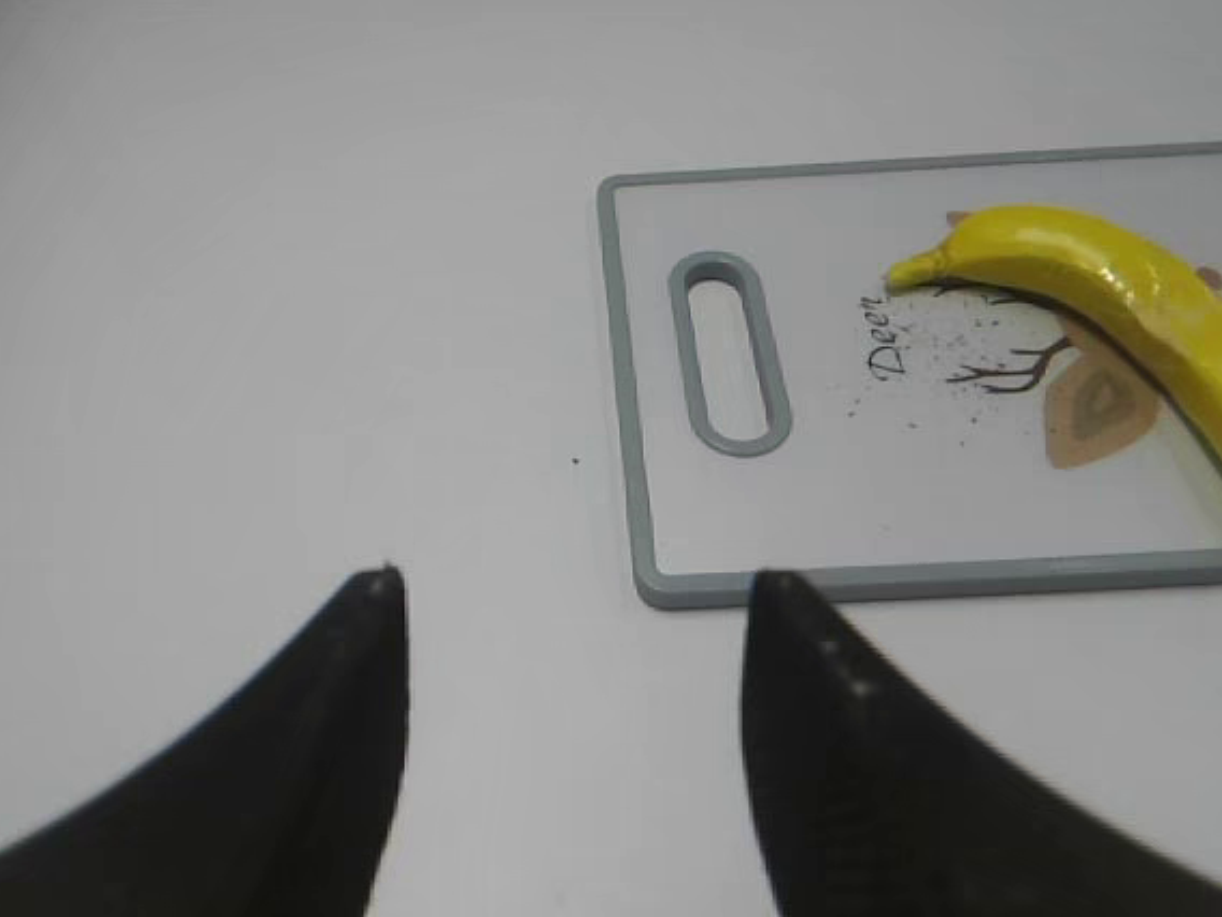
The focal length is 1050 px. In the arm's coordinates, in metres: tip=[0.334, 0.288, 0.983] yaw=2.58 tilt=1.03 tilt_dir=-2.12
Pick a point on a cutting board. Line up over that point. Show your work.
Cutting board: at (723, 562)
Going straight down, the gripper lands: below the picture
Offset right in the picture: about 0.052 m
Offset up in the picture: about 0.137 m
Picture right, in the arm's axes = (cos(yaw), sin(yaw)) = (cos(2.58), sin(2.58)) = (-0.846, 0.533)
Picture up, in the arm's axes = (-sin(yaw), cos(yaw)) = (-0.533, -0.846)
Move = offset right * picture right + offset up * picture up = 0.052 * (-0.846, 0.533) + 0.137 * (-0.533, -0.846) = (-0.117, -0.088) m
New position = tip + move = (0.334, 0.288) + (-0.117, -0.088) = (0.217, 0.200) m
Distance to move = sqrt((-0.117)^2 + (-0.088)^2) = 0.146 m
Already lined up (within 0.02 m)? 0.146 >= 0.02, so no
